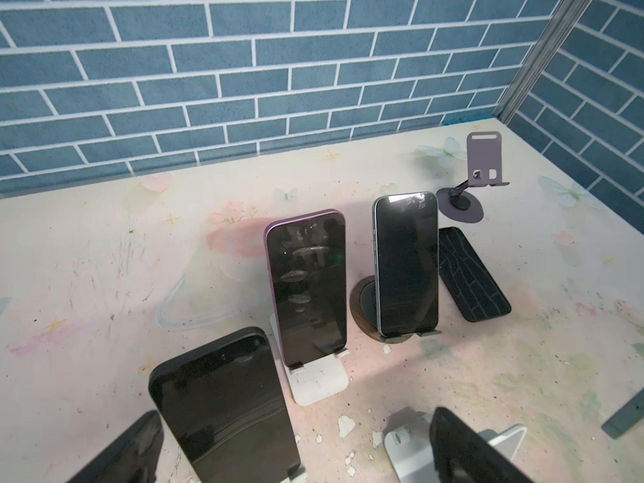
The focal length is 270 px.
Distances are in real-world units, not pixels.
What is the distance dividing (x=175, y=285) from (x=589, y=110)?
2.712 ft

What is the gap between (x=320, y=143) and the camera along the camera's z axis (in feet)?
1.977

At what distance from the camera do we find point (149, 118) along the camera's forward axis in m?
0.439

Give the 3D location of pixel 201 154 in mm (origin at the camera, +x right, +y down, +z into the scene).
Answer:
(-239, -157, 517)

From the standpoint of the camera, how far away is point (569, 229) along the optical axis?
0.523 m

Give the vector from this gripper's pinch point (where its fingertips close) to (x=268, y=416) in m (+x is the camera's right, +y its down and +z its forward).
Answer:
(-0.029, 0.060, 0.090)

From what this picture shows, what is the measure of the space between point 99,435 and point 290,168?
44.5 centimetres

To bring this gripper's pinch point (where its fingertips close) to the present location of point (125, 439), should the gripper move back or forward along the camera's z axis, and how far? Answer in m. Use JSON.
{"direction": "back", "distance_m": 0.023}

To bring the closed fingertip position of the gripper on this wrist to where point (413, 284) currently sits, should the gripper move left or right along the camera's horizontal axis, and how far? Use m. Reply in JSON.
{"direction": "right", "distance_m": 0.109}

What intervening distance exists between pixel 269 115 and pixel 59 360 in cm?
46.7

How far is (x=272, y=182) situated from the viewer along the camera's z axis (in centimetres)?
48.8

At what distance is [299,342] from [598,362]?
1.303ft

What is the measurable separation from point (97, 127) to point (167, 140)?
0.338ft

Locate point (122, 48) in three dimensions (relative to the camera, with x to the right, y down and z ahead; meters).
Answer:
(-0.279, -0.251, 0.365)

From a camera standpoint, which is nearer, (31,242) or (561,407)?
(561,407)

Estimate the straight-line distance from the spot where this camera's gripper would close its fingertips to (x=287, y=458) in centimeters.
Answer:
16.0

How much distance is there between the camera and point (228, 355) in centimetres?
15.2

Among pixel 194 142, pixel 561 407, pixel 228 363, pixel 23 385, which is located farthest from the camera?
pixel 194 142

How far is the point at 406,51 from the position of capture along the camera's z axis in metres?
0.534

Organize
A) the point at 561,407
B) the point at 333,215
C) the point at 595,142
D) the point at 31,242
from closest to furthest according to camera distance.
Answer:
1. the point at 333,215
2. the point at 561,407
3. the point at 31,242
4. the point at 595,142

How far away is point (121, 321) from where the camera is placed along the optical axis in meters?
0.309

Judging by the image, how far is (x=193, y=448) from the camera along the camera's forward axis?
0.523ft

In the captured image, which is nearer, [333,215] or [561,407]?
[333,215]

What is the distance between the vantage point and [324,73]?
50.2 centimetres

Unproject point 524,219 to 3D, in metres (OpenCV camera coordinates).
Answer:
(0.353, -0.033, 0.520)

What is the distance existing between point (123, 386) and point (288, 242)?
248 millimetres

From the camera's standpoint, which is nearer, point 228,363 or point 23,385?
point 228,363
